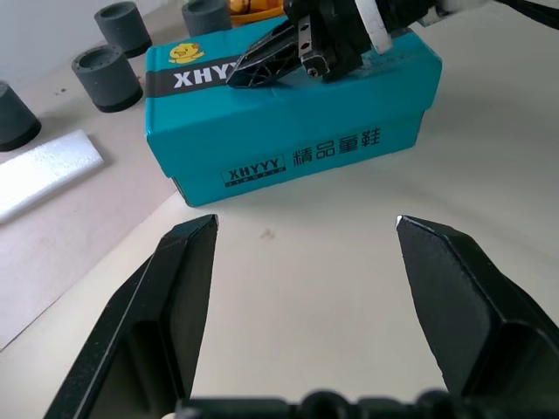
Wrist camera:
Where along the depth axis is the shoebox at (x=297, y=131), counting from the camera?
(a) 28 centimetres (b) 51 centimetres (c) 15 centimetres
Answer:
a
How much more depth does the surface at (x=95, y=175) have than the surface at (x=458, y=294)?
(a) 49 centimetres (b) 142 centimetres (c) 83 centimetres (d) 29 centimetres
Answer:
d
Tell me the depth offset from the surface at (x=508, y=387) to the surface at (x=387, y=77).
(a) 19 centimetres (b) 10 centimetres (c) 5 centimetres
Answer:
a
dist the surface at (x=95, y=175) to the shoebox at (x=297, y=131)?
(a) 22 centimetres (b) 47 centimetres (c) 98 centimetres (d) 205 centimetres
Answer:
a
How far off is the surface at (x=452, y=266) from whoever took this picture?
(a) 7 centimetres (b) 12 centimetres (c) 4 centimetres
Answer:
a
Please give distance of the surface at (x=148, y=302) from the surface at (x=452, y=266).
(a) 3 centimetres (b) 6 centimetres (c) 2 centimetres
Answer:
b
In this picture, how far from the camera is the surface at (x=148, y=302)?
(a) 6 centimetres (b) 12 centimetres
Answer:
a
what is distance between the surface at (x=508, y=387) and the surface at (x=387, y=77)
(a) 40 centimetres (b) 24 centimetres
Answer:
b
